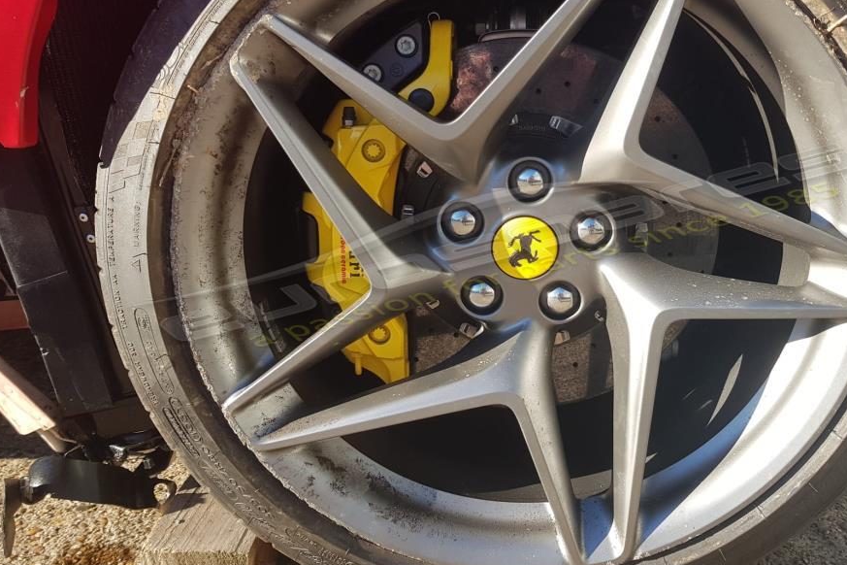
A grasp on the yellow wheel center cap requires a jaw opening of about 5.2 centimetres.
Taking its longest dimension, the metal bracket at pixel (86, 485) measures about 14.6 centimetres.
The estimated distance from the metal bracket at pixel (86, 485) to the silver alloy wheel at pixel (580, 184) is 49.6 centimetres.
